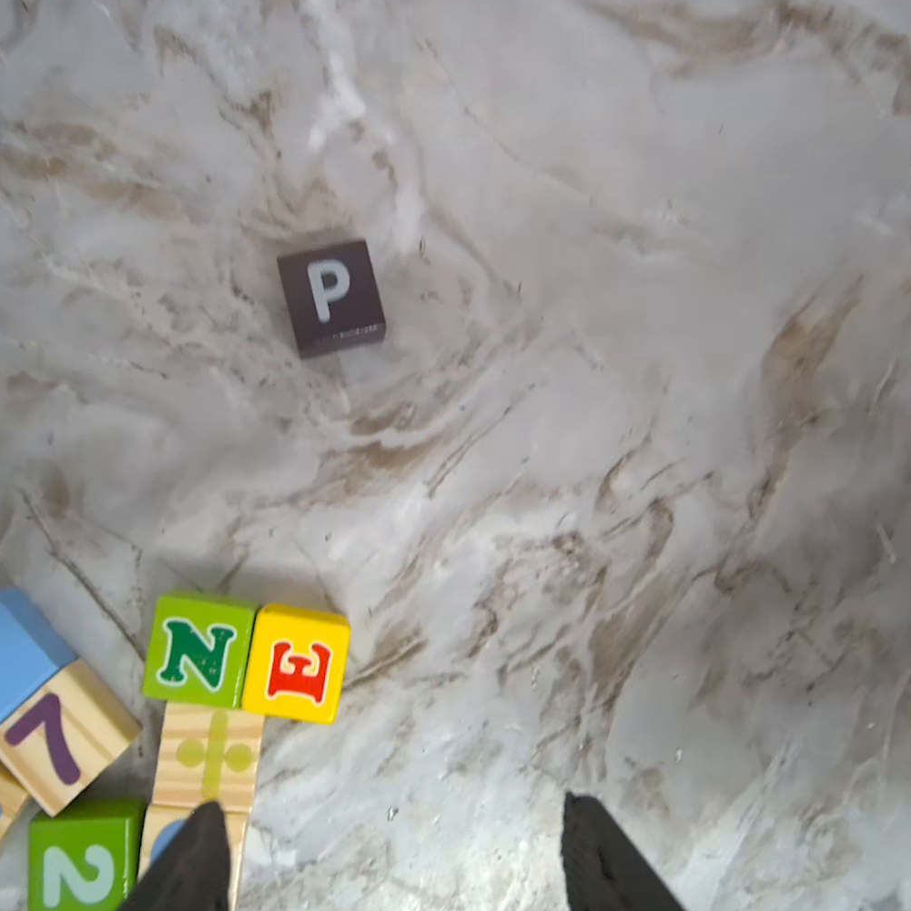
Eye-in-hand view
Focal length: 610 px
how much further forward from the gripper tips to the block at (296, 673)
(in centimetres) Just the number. 7.9
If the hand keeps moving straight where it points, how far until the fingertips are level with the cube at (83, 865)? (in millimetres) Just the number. 51
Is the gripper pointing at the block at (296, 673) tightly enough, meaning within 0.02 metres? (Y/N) N
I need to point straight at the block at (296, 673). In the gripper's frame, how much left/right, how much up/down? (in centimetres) left 3.2, down 4.3
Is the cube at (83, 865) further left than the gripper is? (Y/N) Y
